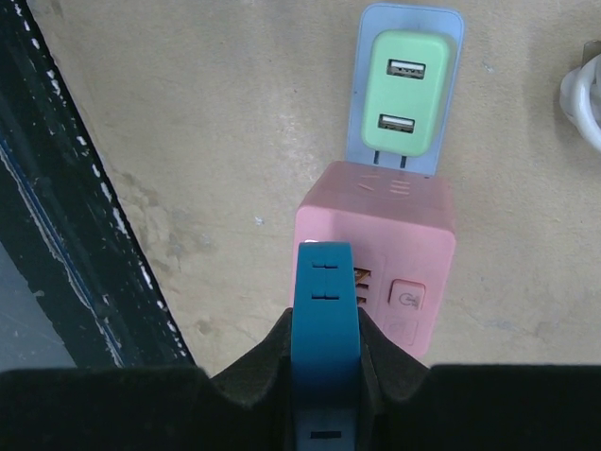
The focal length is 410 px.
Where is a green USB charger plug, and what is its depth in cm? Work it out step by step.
Pixel: (412, 58)
Edge pixels: (399, 154), (417, 31)
Span in the image = sqrt((417 - 399)^2 + (154 - 31)^2) = 124 px
Real span ≈ 4.0 cm
Distance = focal length * real span / span in the image = 410 * 4.0 / 124 = 13.2 cm
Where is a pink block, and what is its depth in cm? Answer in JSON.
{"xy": [376, 207], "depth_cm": 15.3}
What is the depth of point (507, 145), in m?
0.207
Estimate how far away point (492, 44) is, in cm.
18.9
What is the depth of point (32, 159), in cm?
27.2
